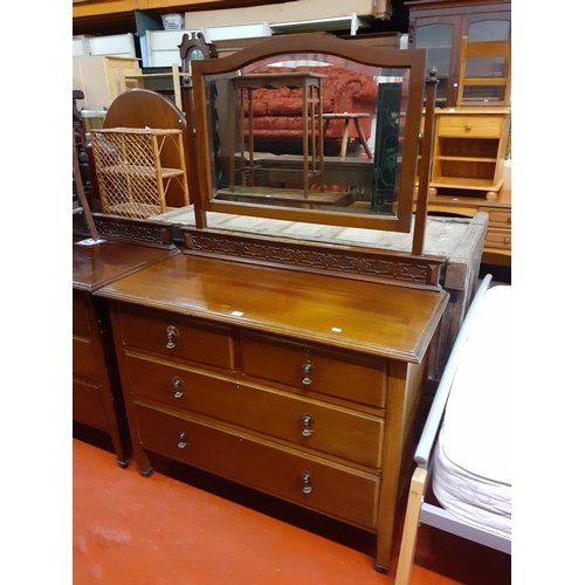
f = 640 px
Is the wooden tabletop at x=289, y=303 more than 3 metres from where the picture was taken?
No.
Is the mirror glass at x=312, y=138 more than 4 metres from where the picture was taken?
No.
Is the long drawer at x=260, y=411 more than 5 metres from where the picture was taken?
No.
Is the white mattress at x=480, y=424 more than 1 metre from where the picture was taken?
Yes.
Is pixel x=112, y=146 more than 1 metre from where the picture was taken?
Yes.
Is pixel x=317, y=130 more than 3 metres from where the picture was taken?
No.
